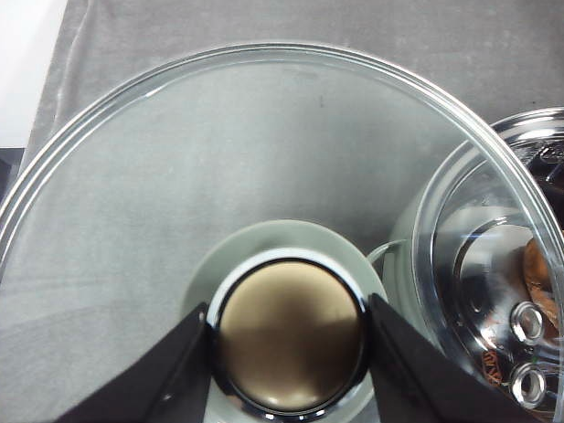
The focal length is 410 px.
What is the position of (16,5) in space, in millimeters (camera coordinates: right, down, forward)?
(-396, -308, 630)

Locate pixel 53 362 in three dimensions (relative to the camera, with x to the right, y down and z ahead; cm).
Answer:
(-22.9, 15.1, 42.7)

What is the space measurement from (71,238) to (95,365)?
5.59 inches

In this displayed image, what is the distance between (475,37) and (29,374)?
62.1 cm

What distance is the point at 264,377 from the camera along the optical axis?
107mm

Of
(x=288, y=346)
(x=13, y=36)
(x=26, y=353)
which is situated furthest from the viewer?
(x=13, y=36)

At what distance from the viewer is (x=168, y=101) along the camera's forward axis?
526mm

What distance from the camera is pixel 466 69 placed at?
0.487m

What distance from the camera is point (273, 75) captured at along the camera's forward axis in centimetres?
52.0

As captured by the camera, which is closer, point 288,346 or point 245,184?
point 288,346

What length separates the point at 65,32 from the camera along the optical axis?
58.8 cm

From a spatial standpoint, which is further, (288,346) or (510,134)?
(510,134)

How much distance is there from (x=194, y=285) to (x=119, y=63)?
513 millimetres

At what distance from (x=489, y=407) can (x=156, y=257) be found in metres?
0.420

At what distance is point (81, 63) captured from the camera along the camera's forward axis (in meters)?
0.562

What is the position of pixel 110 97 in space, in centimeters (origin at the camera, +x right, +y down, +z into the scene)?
(-6.7, -4.5, 16.6)

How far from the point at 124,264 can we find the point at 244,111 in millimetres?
223

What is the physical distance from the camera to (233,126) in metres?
0.501

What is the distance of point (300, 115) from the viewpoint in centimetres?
49.7

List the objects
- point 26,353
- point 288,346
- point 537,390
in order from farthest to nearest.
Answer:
point 26,353, point 537,390, point 288,346

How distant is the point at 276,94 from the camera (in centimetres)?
51.3

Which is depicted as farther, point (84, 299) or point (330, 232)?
point (84, 299)

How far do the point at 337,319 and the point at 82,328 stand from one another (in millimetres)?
403
